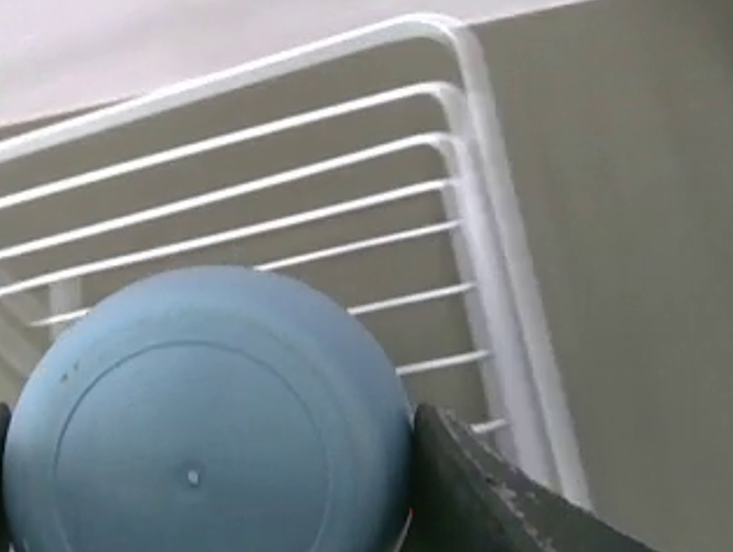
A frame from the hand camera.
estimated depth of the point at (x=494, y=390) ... 39.0 cm.
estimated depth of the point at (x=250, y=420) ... 11.9 cm.
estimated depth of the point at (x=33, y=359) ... 44.4 cm.
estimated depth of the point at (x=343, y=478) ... 11.9 cm.
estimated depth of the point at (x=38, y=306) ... 45.4 cm.
